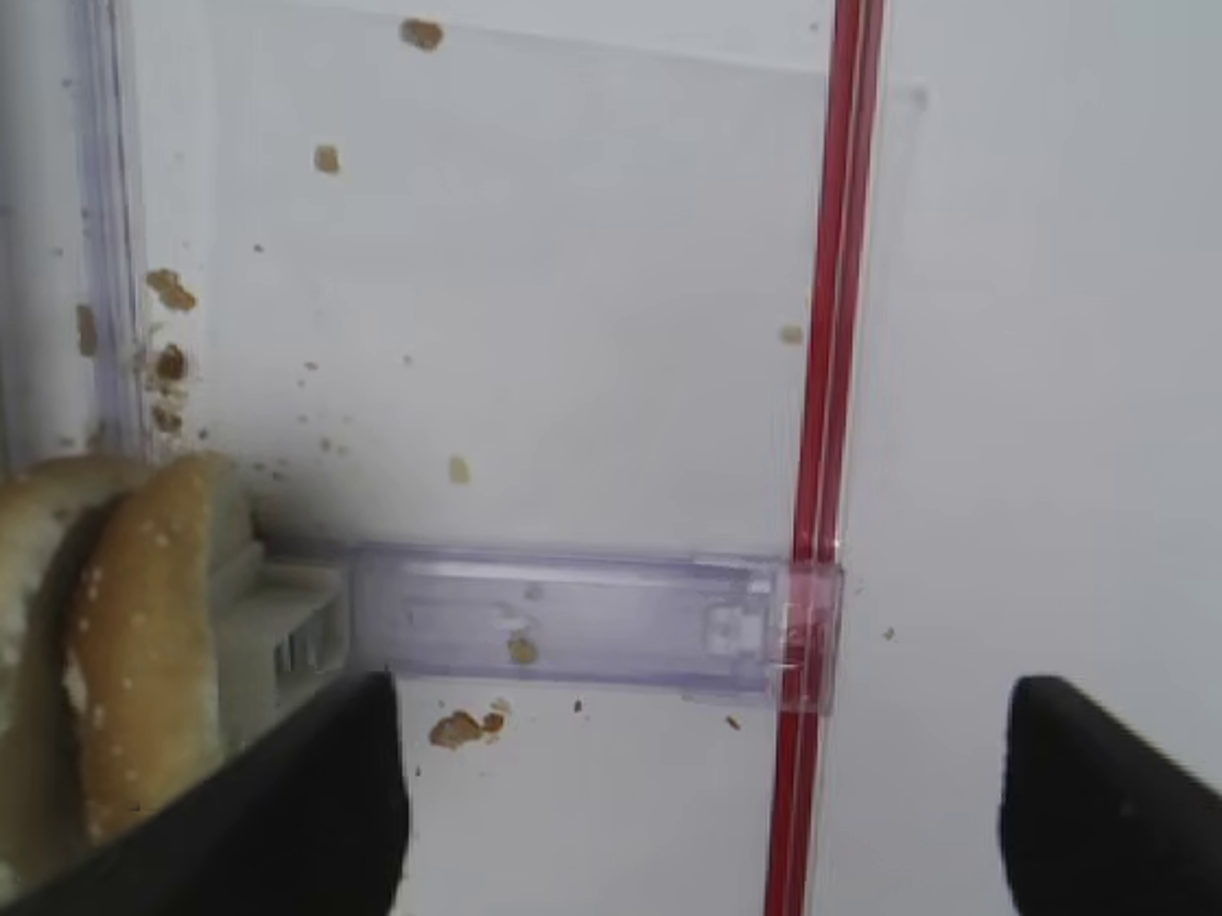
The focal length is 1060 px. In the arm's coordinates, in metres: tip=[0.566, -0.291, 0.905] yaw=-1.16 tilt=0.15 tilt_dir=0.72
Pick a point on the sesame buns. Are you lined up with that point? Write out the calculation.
Sesame buns: pixel (110, 628)
Going straight down, the gripper lands at: (727, 466)
Offset right in the image: about -0.102 m
Offset up in the image: about -0.010 m
Image right, in the arm's axes = (cos(yaw), sin(yaw)) = (cos(-1.16), sin(-1.16)) = (0.399, -0.917)
Image up, in the arm's axes = (-sin(yaw), cos(yaw)) = (0.917, 0.399)
Move = offset right * image right + offset up * image up = -0.102 * (0.399, -0.917) + (-0.010) * (0.917, 0.399) = (-0.050, 0.090) m
Goal = tip + move = (0.566, -0.291) + (-0.050, 0.090) = (0.516, -0.201) m
Length of the move = sqrt((-0.050)^2 + 0.090^2) = 0.103 m
Lined up (within 0.02 m)? 0.103 >= 0.02, so no
